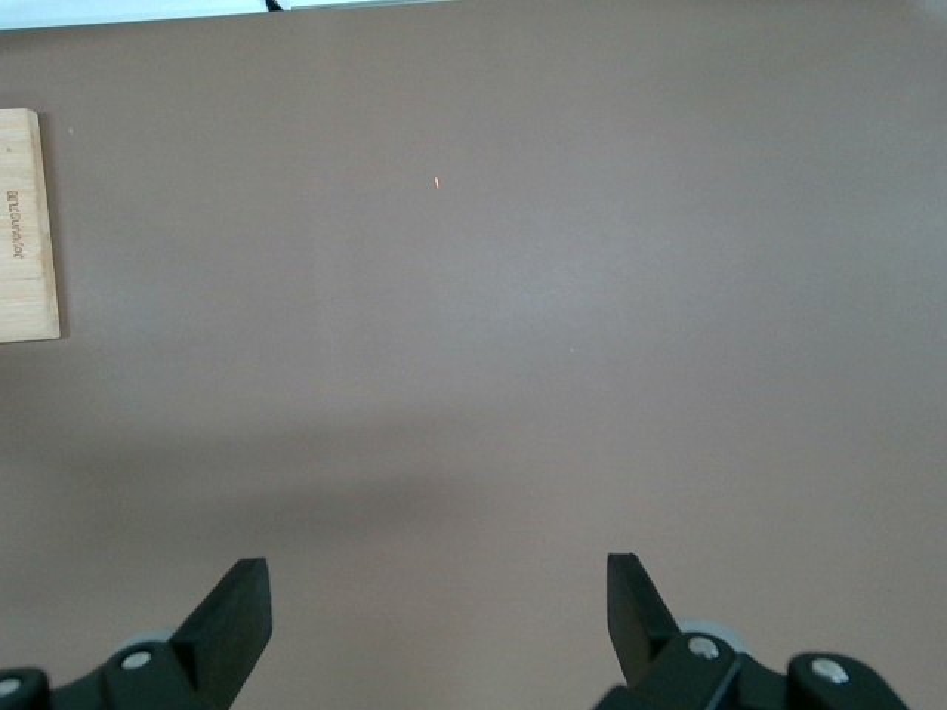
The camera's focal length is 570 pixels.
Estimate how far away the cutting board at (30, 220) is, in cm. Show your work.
Actual size ≈ 24.1 cm
Endpoints: (30, 110), (30, 340)
Apparent size = 340 − 110 = 230 px
Depth = focal length × actual size / apparent size = 570 × 24.1 / 230 = 59.7 cm
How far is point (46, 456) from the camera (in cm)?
61.0
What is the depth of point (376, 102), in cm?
60.7
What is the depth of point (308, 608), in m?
0.619
